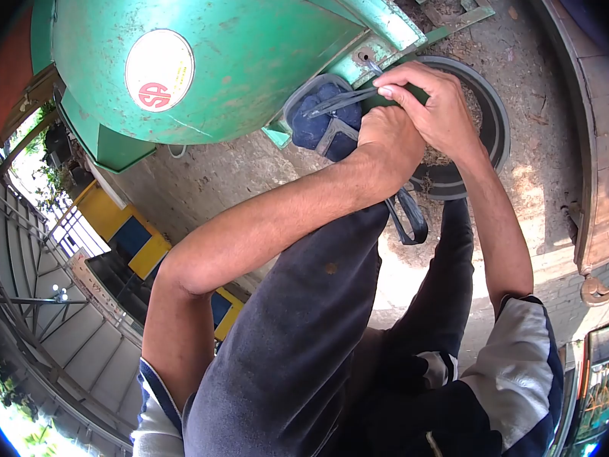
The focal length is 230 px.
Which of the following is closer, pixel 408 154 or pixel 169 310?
pixel 169 310

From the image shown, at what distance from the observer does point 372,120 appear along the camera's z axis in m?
0.236

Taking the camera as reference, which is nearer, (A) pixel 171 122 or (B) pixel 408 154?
(A) pixel 171 122

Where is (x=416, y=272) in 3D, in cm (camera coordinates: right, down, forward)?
(84.2, 32.3, 159.9)

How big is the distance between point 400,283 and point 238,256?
1.791 metres

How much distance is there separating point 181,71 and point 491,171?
1.093 ft

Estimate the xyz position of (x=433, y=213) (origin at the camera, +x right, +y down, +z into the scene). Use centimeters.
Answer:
(70.3, -8.4, 114.3)

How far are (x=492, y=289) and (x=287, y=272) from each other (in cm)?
31.8

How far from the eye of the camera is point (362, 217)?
10.15 inches

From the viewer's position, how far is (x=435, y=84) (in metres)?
0.172

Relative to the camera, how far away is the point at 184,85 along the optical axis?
0.151m

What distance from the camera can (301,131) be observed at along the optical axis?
284mm

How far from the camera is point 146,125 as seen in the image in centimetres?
18.4

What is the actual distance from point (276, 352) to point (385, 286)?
189.8cm

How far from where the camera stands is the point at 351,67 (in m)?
0.228

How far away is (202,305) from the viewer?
0.723 ft

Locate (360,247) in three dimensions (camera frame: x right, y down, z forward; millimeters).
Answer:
(55, 18, 225)

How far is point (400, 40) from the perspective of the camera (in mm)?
177

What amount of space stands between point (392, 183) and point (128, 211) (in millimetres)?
5707

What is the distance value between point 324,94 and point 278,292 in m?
0.217
